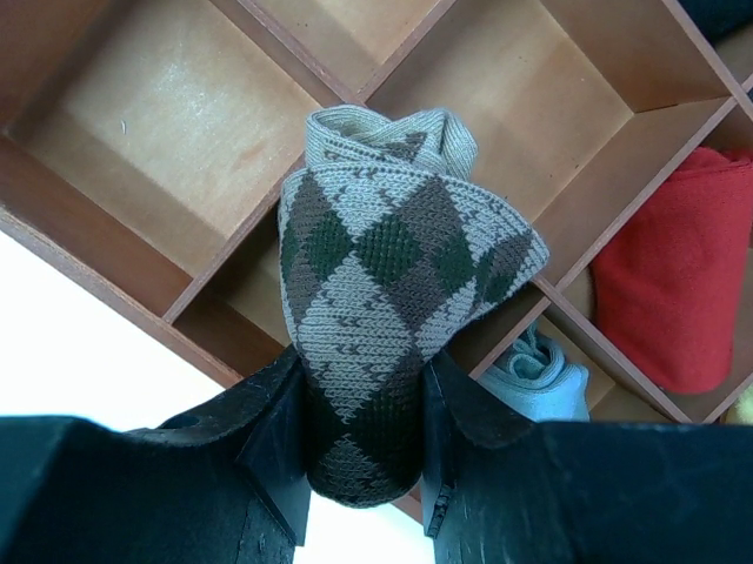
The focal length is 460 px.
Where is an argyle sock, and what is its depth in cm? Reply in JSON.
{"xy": [398, 252], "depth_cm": 9.9}
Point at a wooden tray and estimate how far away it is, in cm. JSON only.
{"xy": [153, 114], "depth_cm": 16.0}
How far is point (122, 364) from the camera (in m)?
0.177
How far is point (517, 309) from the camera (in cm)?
15.2
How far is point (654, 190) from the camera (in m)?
0.144
